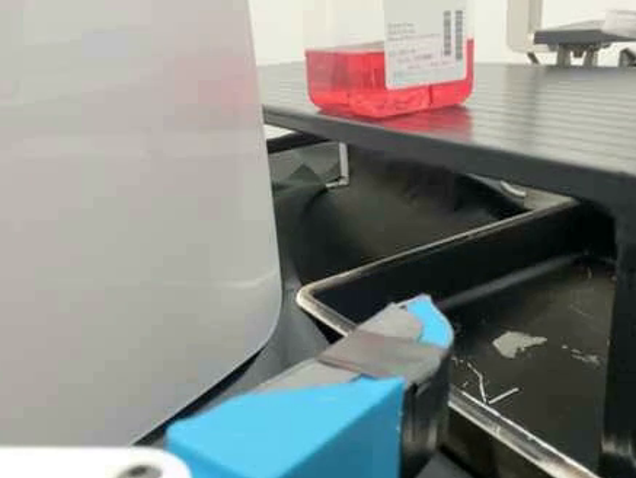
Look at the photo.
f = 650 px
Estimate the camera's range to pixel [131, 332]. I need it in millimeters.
The camera is 320 mm from pixel [131, 332].
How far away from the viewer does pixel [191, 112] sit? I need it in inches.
It's 12.9 in away.
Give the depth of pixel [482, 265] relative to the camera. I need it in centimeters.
Pixel [482, 265] sits about 47.1 cm away.
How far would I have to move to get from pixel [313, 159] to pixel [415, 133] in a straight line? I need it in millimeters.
Close to 587 mm.
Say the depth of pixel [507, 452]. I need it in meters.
Depth: 0.261 m.
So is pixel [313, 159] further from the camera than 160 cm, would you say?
No.
